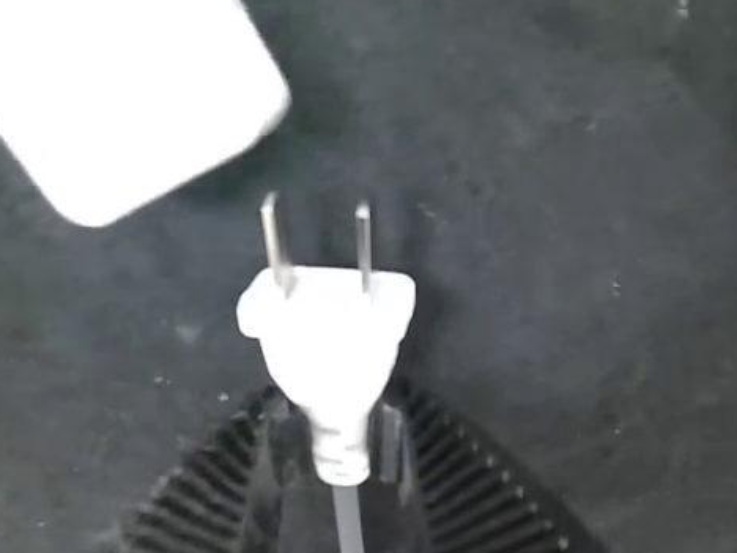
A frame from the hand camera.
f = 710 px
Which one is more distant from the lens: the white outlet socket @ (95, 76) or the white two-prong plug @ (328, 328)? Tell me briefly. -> It's the white two-prong plug.
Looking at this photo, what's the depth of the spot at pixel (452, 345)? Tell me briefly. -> Roughly 120 mm.
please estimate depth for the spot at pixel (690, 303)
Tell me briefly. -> It's roughly 113 mm from the lens.
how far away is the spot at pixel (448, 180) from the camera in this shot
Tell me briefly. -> I'd say 107 mm.
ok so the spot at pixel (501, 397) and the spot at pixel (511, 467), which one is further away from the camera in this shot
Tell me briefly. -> It would be the spot at pixel (501, 397).
